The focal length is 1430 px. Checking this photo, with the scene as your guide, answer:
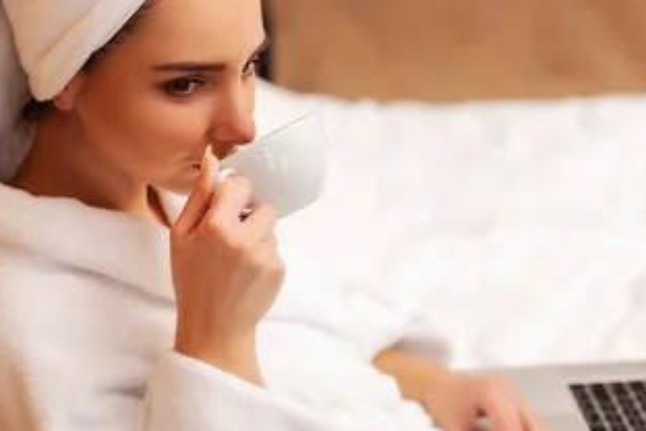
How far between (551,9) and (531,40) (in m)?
0.21

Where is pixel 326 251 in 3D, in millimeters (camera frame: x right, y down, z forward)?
(4, 44, 1743)

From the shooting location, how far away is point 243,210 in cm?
110

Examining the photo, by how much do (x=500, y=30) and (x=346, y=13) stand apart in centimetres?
40

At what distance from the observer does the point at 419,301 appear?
1.68 m

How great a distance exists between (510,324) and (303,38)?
1.94 metres

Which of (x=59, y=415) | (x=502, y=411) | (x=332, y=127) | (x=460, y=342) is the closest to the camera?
(x=59, y=415)

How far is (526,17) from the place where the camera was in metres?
3.61

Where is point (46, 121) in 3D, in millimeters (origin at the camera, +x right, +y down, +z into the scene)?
(-227, -77, 1171)

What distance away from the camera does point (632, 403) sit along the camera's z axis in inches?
55.6

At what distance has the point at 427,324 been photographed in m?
1.44

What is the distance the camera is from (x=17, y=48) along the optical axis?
1.10 metres

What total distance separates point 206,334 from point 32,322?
0.44 feet

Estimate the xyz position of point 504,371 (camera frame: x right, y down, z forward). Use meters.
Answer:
(0.19, 0.16, 1.46)

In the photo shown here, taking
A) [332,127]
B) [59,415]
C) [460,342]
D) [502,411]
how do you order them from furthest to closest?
[332,127], [460,342], [502,411], [59,415]

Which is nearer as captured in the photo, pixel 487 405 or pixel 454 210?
pixel 487 405

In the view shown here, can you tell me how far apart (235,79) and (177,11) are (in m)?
0.07

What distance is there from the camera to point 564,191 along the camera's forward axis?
6.26 feet

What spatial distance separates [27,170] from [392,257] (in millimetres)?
656

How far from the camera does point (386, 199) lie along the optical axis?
74.9 inches

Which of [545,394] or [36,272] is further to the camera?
[545,394]

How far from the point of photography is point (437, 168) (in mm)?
1963
